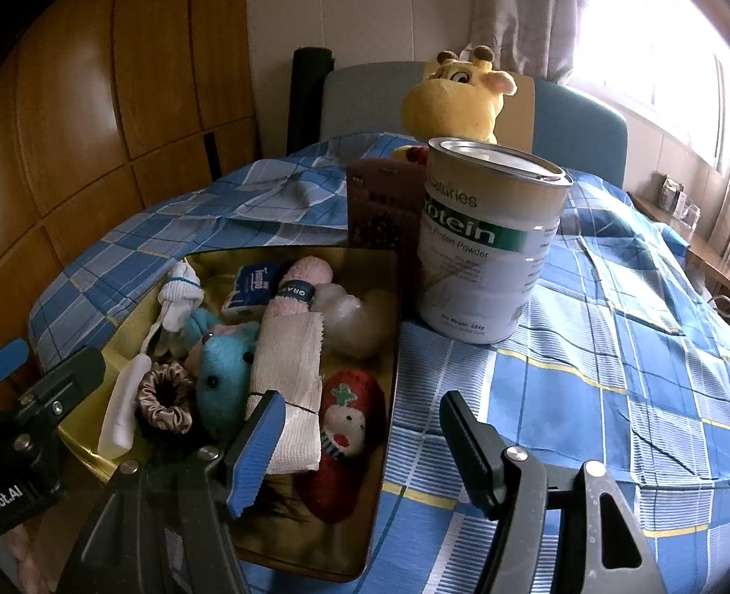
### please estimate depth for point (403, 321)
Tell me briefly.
Point (403, 321) sits about 28.1 centimeters away.

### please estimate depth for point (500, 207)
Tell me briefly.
Point (500, 207) sits about 17.9 centimeters away.

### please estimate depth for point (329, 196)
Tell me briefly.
Point (329, 196) sits about 55.0 centimeters away.

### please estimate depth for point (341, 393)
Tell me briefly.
Point (341, 393) sits about 17.0 centimeters away.

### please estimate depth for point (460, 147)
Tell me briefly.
Point (460, 147) sits about 21.7 centimeters away.

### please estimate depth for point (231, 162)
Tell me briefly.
Point (231, 162) sits about 116.7 centimeters away.

